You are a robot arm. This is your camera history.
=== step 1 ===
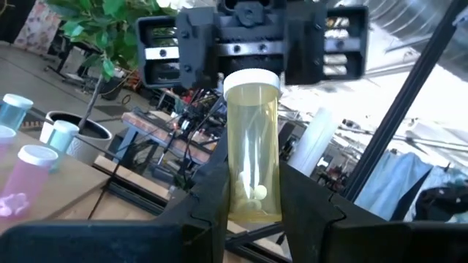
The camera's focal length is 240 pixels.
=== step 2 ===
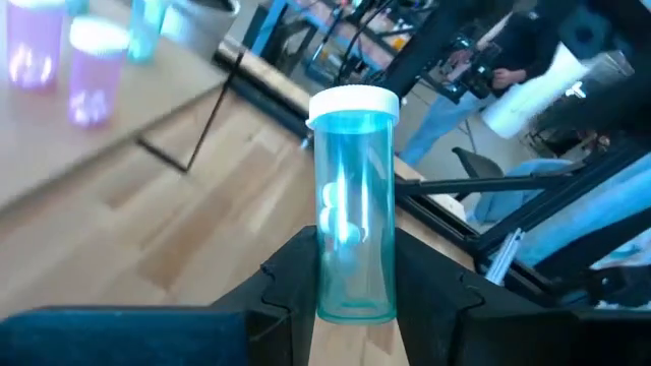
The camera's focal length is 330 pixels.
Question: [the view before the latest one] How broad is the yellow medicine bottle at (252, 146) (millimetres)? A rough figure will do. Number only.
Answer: 21

